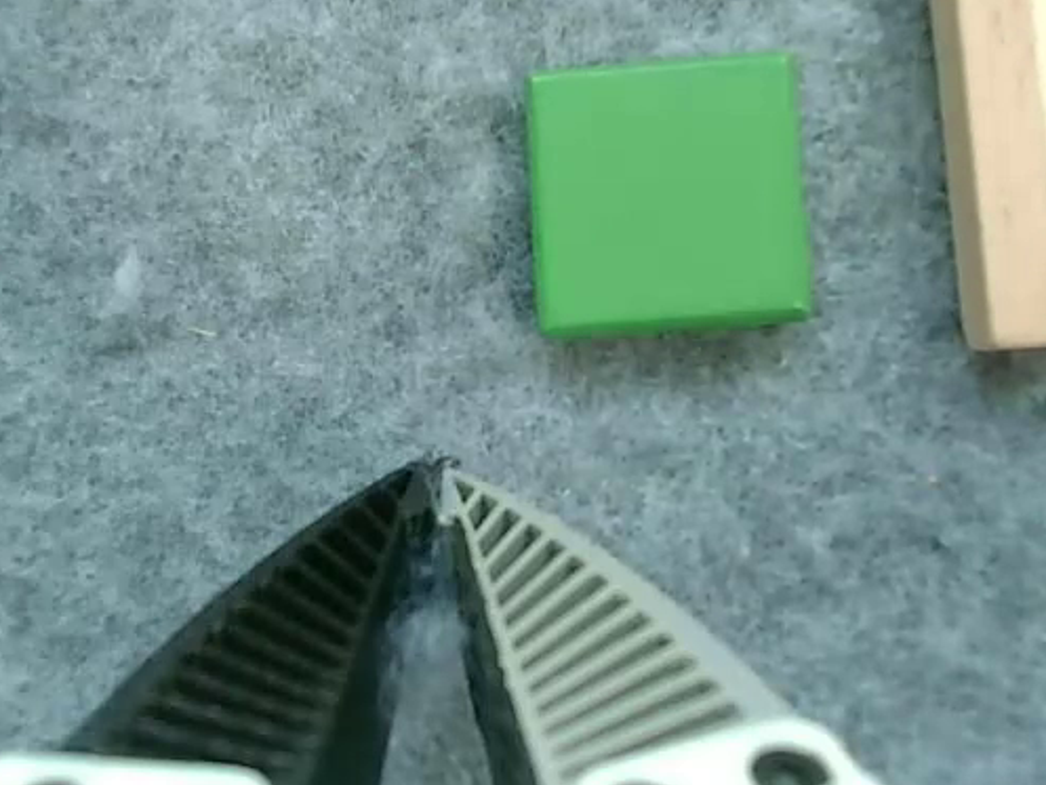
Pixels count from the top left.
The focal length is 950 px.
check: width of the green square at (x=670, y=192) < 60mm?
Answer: yes
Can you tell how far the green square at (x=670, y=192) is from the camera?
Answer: 0.122m.
